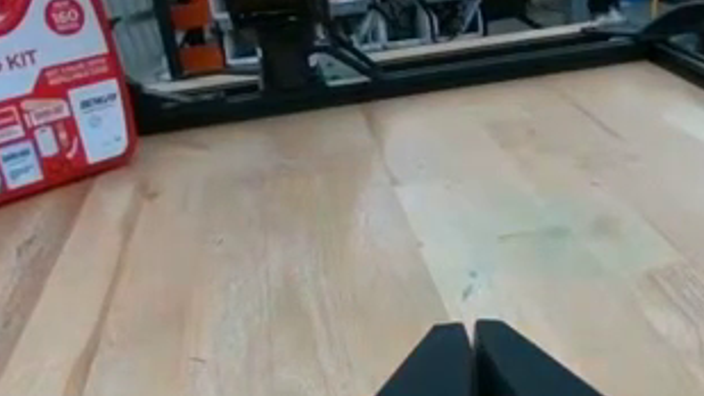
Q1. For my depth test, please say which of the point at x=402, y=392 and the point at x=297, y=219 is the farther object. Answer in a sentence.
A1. I think the point at x=297, y=219.

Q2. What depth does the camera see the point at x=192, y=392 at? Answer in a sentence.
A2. I'd estimate 35.7 centimetres.

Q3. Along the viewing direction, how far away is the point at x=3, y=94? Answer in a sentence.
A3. That's 57.8 centimetres.

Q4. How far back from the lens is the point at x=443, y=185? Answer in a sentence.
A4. It's roughly 53.6 centimetres from the lens.

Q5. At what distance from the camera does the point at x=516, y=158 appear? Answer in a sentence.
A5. Its depth is about 56.7 centimetres.

